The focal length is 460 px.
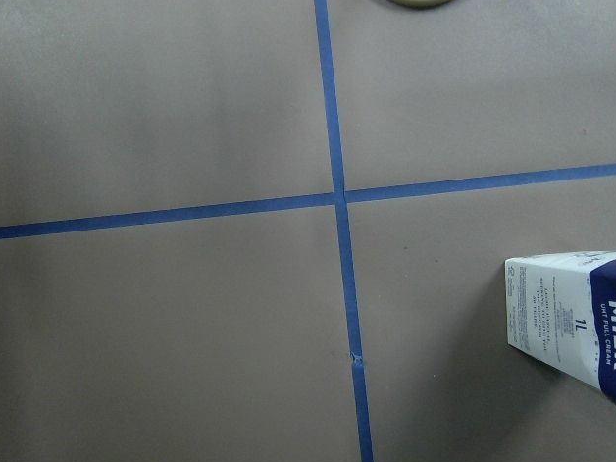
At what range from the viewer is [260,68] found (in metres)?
0.369

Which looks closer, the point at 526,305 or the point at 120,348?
the point at 526,305

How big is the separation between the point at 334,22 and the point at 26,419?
0.410m

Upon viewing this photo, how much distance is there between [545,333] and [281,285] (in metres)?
0.197

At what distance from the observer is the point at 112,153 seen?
36.9cm

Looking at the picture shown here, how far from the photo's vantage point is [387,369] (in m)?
0.374

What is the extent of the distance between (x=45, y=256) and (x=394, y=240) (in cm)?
28.4

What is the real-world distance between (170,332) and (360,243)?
17.1cm

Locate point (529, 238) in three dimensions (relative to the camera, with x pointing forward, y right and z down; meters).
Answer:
(0.373, 0.181, 0.006)

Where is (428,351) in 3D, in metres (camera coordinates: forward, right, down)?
(0.374, 0.099, 0.099)

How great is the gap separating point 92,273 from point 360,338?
8.84 inches

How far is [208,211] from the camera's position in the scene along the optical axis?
1.219 feet

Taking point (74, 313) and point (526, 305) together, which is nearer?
point (526, 305)

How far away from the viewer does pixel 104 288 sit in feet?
1.216

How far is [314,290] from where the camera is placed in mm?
372

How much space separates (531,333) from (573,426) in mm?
110

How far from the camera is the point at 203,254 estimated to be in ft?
1.217

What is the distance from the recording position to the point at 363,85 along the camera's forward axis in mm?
371

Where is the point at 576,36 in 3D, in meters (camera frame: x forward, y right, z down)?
(0.371, 0.219, -0.158)

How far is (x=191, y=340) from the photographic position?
372 millimetres
